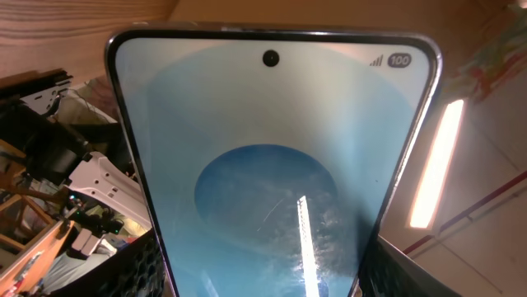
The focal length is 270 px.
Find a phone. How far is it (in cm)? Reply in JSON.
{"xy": [272, 115], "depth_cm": 6.1}
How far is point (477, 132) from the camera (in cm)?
172.5
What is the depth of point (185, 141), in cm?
6.6
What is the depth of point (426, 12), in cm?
71.4
